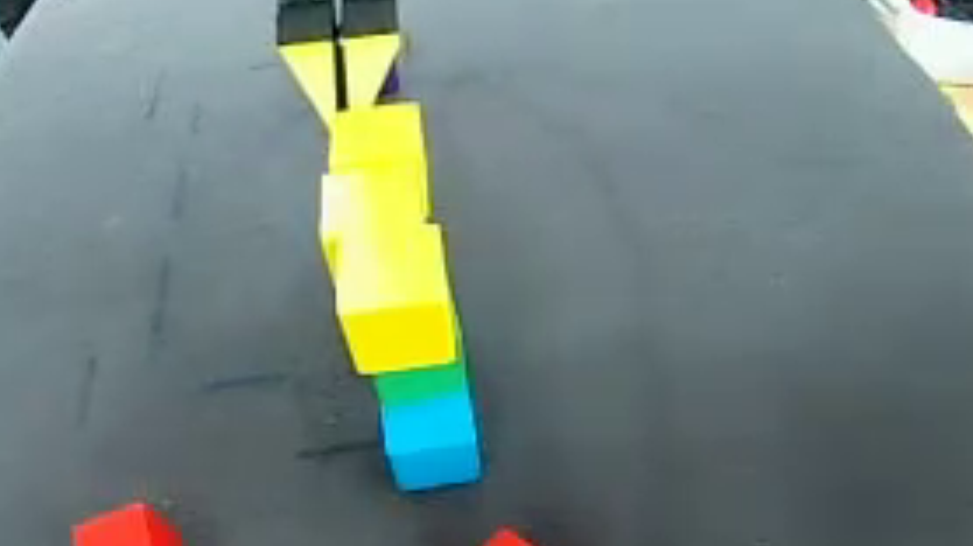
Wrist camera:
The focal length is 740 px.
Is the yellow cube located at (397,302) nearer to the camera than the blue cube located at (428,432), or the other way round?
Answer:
The yellow cube, it seems.
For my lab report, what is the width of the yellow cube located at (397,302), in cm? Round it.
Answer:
I'd estimate 3cm.
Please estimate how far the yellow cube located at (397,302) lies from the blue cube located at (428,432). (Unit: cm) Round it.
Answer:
That's roughly 6cm.
